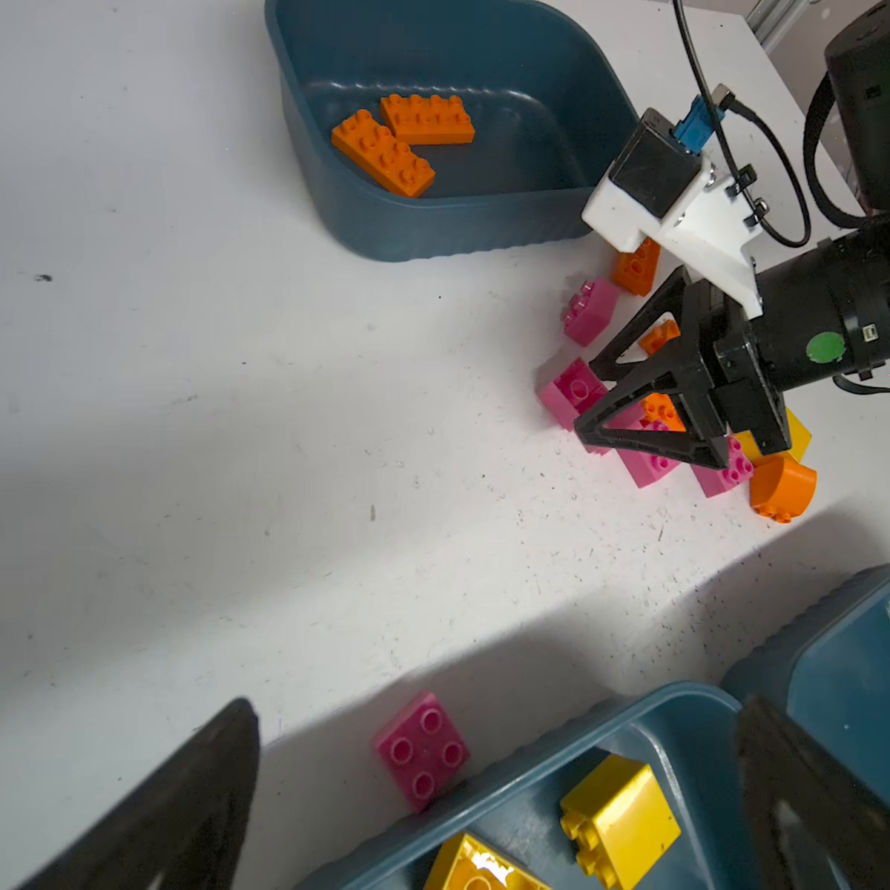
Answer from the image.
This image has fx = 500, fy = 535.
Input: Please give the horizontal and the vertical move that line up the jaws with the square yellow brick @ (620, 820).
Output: 58 mm to the right, 162 mm down
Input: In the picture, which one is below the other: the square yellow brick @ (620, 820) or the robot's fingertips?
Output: The square yellow brick @ (620, 820)
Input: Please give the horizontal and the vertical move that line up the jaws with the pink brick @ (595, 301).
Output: 71 mm to the right, 11 mm up
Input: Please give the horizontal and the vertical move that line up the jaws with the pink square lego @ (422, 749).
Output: 31 mm to the left, 127 mm down
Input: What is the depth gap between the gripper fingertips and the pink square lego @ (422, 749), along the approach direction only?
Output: About 78 mm
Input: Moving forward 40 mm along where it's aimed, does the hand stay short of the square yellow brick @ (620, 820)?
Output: Yes
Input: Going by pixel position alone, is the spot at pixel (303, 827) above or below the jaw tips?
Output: Below
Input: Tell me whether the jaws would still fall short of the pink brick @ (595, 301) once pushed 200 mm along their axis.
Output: Yes
